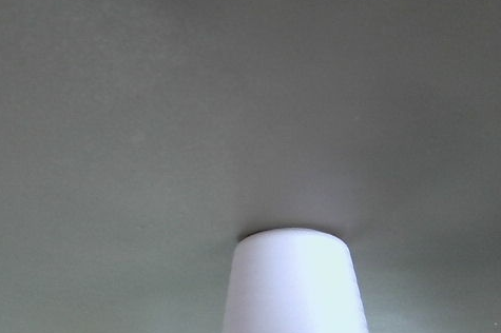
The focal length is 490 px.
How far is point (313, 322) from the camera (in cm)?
19.5
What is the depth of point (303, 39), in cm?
11.4
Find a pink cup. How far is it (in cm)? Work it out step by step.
Pixel: (300, 315)
Edge pixels: (226, 308), (363, 308)
Size in the image = 363 - 226 = 137 px
Real size ≈ 6.0 cm
Depth = focal length * real size / size in the image = 490 * 6.0 / 137 = 21.5 cm
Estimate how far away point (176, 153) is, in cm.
16.5
